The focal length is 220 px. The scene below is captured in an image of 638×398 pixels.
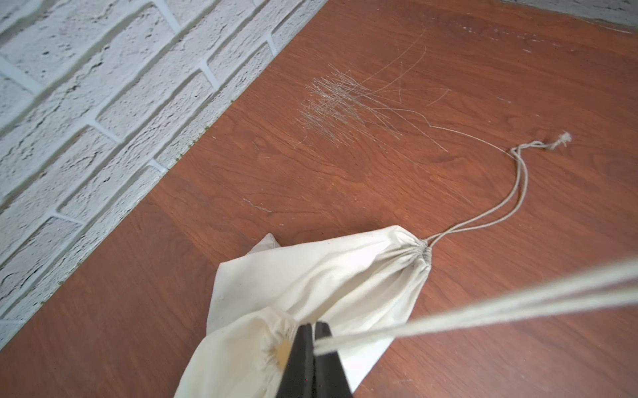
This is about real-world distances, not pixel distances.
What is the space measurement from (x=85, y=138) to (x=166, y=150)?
0.105 meters

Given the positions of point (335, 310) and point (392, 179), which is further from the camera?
point (392, 179)

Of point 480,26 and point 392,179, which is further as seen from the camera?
point 480,26

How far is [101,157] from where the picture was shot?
0.335 metres

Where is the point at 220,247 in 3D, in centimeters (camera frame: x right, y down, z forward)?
(-13.4, 5.7, 31.9)

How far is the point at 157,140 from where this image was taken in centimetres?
38.1

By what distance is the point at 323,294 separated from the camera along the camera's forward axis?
0.199 m

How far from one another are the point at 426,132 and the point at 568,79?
0.190 m

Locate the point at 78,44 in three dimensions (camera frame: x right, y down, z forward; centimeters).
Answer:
(-27.8, -17.9, 26.5)

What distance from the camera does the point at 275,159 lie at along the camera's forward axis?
350 mm

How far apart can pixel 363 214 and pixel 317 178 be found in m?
0.082

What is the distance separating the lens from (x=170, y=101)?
36.7cm

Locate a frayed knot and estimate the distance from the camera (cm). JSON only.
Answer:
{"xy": [560, 140], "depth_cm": 27.1}

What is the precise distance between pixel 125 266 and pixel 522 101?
23.99 inches

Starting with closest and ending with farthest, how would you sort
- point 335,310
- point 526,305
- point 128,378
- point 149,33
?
point 335,310, point 526,305, point 128,378, point 149,33

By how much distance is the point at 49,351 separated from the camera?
1.054 feet

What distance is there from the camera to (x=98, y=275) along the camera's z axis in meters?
0.348

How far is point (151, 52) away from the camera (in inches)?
12.50
